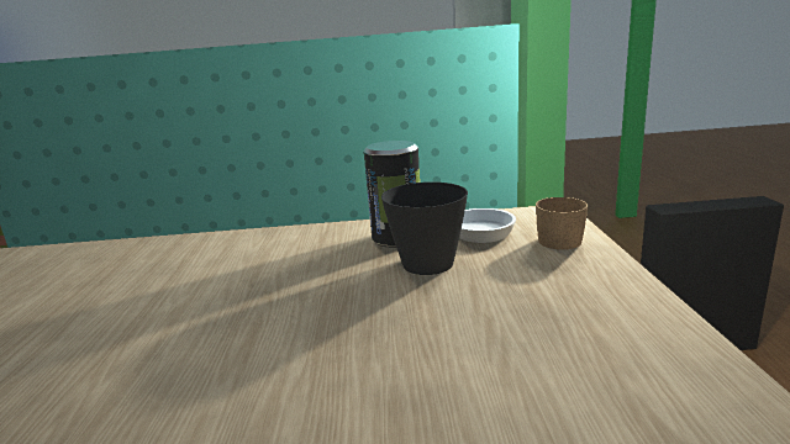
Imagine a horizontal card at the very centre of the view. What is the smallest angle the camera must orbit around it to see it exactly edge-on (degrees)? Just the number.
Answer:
20
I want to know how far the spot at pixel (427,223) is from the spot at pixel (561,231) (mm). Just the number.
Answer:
168
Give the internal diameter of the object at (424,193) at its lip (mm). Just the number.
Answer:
91
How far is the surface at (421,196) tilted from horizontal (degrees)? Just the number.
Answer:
79
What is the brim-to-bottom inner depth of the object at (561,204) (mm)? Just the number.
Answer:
44
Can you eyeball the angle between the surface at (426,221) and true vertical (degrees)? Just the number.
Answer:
11
